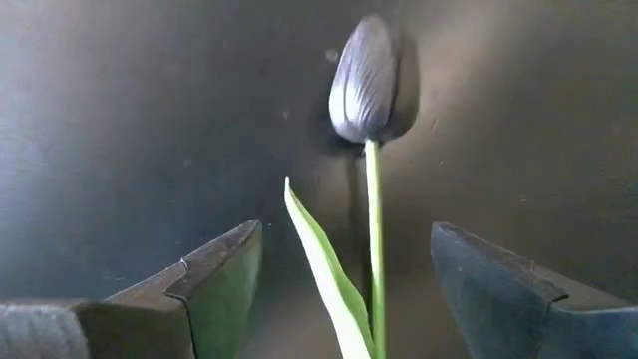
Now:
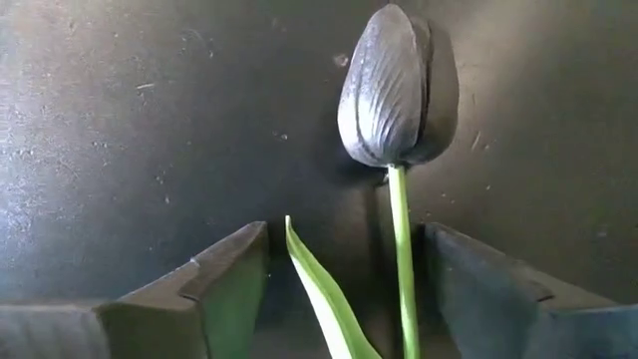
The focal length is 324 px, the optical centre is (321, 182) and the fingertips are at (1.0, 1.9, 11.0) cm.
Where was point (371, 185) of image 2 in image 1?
[352, 157]
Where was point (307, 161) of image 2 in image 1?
[302, 137]
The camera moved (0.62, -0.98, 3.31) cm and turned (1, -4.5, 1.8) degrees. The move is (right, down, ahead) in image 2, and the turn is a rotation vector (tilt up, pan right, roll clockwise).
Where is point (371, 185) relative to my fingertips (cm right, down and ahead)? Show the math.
Match in image 1: (352, 157)
Lens distortion: small
Without the rotation = (352, 157) rotated by (-1, 4.5, -1.8) degrees = (377, 161)
Disparity in y = 161 - 185 = -24 px
Pixels from centre = 161 - 182 = -21 px
Depth = (focal length × move down - pixels from centre × move ahead) / disparity = (324 × (-0.98) - (-21) × 3.31) / (-24) = (-317.52 - (-69.51)) / (-24) = -248.01 / (-24) = 10.3 cm
Right of the camera = (x - centre x) × depth / focal length = (371 - 321) × 10.3 / 324 = 1.6 cm
Down from the camera = (y - centre y) × depth / focal length = (185 - 182) × 10.3 / 324 = 0.1 cm
Offset = (right, down, depth) - fingertips = (1.6, 0.1, 10.3) - (1.0, 1.9, 11.0) = (0.6, -1.8, -0.7) cm
Between the fingers? no
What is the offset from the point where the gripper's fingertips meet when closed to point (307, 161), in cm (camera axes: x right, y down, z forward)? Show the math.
Match in image 1: (302, 137)
Lens distortion: small
Without the rotation = (302, 137) rotated by (-1, 4.5, -1.8) degrees = (326, 143)
Disparity in x = 326 - 307 = 19 px
Pixels from centre = 326 - 321 = 5 px
Depth = (focal length × move right - pixels from centre × move ahead) / disparity = (324 × 0.62 - 5 × 3.31) / 19 = (200.88 - 16.55) / 19 = 184.33 / 19 = 9.7 cm
Right of the camera = (x - centre x) × depth / focal length = (307 - 321) × 9.7 / 324 = -0.4 cm
Down from the camera = (y - centre y) × depth / focal length = (161 - 182) × 9.7 / 324 = -0.6 cm
Offset = (right, down, depth) - fingertips = (-0.4, -0.6, 9.7) - (1.0, 1.9, 11.0) = (-1.4, -2.5, -1.3) cm
Between the fingers? no
